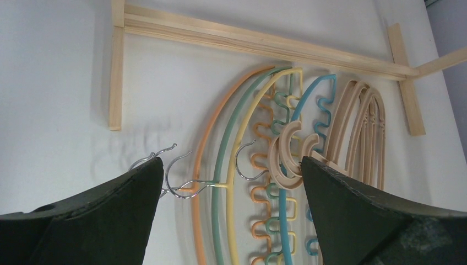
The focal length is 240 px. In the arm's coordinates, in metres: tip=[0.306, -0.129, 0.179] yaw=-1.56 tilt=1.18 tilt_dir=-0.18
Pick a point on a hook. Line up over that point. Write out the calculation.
Hook: pixel (265, 171)
Spot straight below the gripper: (177, 178)
Error right in the picture ≈ 0.120 m
Error up in the picture ≈ 0.012 m
Picture right, in the arm's axes = (cos(yaw), sin(yaw)) = (cos(-1.56), sin(-1.56)) = (0.011, -1.000)
Picture up, in the arm's axes = (-sin(yaw), cos(yaw)) = (1.000, 0.011)
Move = error right × picture right + error up × picture up = 0.120 × (0.011, -1.000) + 0.012 × (1.000, 0.011) = (0.013, -0.120) m
New position = tip + move = (0.306, -0.129) + (0.013, -0.120) = (0.319, -0.249) m
Distance to move = √(0.013² + (-0.120)²) = 0.121 m
Lined up already (within 0.02 m)? 0.121 ≥ 0.02, so no
